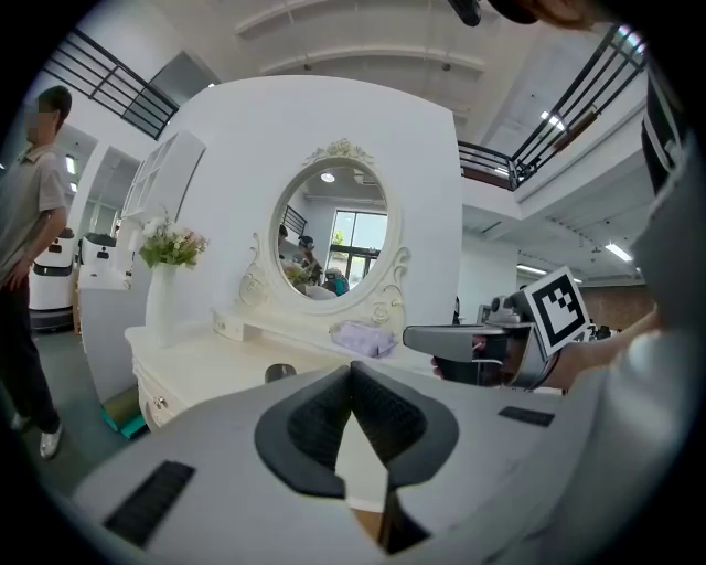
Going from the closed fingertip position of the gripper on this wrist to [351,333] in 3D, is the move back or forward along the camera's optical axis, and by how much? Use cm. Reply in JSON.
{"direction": "forward", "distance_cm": 31.6}

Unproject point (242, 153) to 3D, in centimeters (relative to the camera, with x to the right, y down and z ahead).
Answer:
(-63.3, -73.3, 73.3)

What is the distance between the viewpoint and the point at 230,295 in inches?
25.78

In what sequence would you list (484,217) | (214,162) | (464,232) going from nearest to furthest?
1. (214,162)
2. (484,217)
3. (464,232)

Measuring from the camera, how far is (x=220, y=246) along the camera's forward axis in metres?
0.695

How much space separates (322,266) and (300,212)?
0.253 metres

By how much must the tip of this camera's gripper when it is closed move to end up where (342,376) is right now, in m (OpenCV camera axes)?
(-0.013, 0.007, -0.016)

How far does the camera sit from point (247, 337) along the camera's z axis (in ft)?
1.694

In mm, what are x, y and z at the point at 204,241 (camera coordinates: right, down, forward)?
(-418, -108, 381)

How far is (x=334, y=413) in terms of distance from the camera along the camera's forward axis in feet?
0.267

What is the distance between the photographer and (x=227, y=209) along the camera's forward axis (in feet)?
2.322

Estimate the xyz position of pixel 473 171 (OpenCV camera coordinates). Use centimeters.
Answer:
(207.6, -180.8, 212.5)

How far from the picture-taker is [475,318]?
2916 mm

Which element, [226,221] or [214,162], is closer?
[226,221]

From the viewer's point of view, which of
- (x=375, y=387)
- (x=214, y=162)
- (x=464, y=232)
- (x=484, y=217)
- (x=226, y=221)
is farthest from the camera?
(x=464, y=232)

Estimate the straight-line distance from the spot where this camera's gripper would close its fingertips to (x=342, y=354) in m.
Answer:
0.347

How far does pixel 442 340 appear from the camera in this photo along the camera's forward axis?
135 millimetres

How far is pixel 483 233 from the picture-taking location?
299.0 cm

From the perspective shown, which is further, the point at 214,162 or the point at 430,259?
the point at 214,162

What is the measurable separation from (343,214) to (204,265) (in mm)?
770

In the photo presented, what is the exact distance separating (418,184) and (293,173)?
51.3 centimetres

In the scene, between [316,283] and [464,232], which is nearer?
[316,283]

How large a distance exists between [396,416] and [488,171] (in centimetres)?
363.8

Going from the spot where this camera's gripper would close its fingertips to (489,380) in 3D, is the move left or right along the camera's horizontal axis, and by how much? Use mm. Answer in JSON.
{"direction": "right", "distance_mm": 121}

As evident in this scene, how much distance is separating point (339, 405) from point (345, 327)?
14.11 inches

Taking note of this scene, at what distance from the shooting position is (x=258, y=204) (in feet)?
2.186

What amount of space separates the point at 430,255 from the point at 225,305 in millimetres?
887
